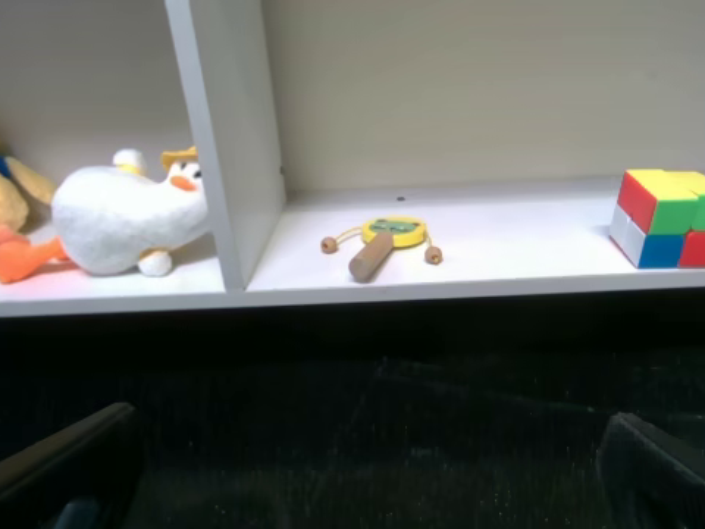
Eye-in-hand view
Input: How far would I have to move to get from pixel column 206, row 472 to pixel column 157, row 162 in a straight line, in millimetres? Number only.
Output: 230
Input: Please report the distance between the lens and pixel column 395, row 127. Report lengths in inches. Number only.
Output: 17.5
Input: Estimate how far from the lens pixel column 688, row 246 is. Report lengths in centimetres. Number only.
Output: 28.8
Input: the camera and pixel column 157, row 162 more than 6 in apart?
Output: yes
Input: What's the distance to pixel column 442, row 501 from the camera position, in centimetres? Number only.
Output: 26.9
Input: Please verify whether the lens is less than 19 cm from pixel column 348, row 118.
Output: no
